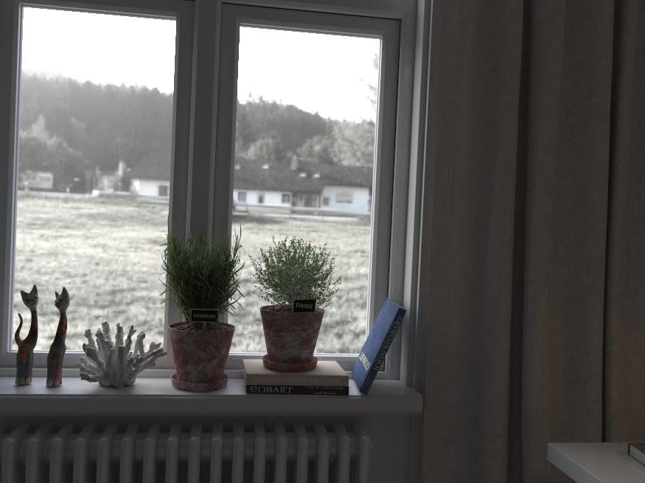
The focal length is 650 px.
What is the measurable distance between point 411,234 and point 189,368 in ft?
2.04

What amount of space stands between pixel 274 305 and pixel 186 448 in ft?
1.29

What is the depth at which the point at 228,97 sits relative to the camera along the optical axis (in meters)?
1.63

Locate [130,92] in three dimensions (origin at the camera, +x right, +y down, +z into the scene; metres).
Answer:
(-0.47, -0.37, 1.62)

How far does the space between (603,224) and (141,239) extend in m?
1.11

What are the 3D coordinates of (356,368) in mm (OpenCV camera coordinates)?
(86, 320, 1646)

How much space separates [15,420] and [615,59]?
1.65 metres

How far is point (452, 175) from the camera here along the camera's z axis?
4.97 ft

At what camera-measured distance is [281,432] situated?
4.87ft

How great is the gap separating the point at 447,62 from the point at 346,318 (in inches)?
27.2

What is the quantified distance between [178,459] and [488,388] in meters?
0.72

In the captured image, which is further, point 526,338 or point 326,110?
point 326,110

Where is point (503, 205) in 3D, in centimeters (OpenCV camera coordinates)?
(41, -8, 149)

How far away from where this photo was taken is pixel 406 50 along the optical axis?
166 centimetres

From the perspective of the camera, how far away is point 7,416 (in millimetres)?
1456

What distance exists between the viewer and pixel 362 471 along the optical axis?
1475 millimetres

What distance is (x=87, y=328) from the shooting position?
1.63 meters

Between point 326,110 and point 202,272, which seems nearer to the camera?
point 202,272

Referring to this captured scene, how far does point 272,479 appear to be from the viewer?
1533 millimetres

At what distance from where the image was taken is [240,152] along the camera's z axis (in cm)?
166
